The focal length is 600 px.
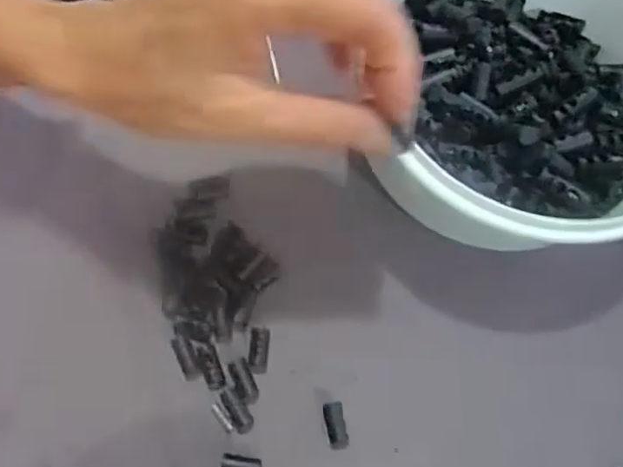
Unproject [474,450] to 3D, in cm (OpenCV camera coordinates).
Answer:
(7.8, 10.4, 30.2)

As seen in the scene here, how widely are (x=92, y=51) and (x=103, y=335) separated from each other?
16.0cm

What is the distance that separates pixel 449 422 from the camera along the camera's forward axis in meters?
0.31

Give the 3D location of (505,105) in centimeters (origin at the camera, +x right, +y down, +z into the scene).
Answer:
(9.5, -6.4, 30.5)

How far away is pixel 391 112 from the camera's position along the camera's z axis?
0.21 m

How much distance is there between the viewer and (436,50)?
30.0 cm

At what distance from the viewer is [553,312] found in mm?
316

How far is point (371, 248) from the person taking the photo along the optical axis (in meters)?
0.32

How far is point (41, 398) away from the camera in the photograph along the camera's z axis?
288 mm

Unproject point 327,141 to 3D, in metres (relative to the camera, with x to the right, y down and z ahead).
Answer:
(0.005, -0.034, 0.216)

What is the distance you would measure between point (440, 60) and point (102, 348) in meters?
0.22

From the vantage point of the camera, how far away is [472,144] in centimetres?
29.5

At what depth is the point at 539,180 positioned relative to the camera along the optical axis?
284 millimetres

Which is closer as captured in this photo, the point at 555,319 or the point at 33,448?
the point at 33,448

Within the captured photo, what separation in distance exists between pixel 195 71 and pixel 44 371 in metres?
0.19

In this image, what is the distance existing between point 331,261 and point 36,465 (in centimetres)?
17.5

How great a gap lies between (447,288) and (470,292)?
0.039 feet

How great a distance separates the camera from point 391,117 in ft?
0.69

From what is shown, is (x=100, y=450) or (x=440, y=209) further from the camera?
(x=440, y=209)
